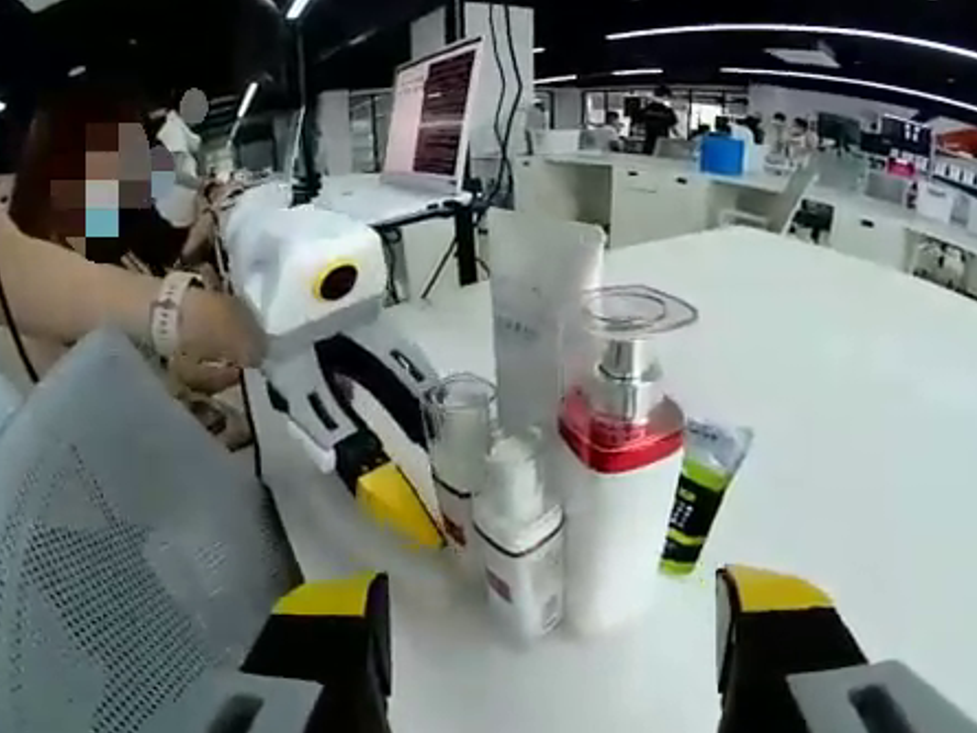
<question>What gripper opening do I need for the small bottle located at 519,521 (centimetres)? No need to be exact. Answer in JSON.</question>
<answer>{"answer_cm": 3}</answer>
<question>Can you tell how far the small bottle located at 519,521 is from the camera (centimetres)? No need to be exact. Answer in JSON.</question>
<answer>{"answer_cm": 16}</answer>
